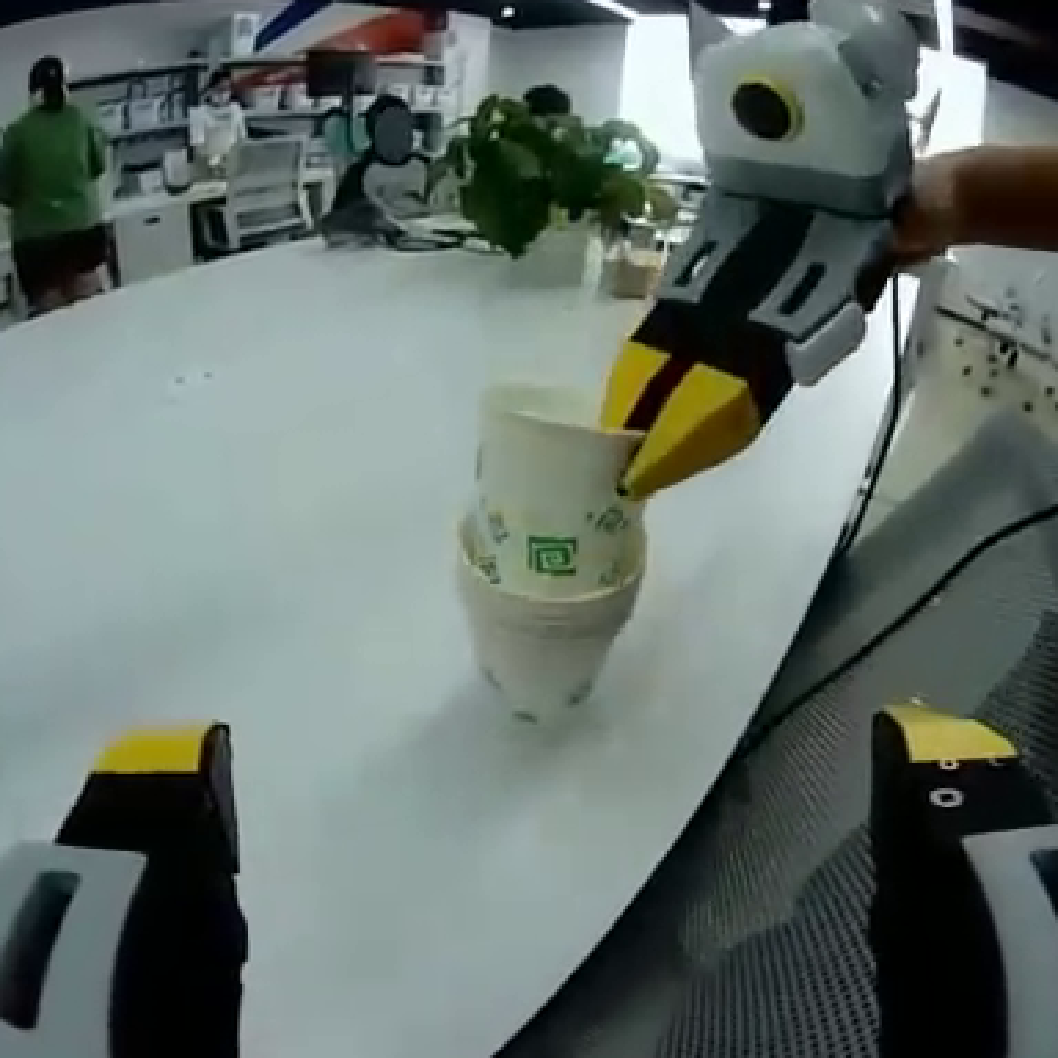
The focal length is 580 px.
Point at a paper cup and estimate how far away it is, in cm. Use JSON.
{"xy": [555, 516], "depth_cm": 18.7}
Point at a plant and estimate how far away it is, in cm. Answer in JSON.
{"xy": [530, 172], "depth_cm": 76.2}
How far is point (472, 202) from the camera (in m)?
0.868
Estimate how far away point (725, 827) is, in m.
0.219
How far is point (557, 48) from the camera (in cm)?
551.1
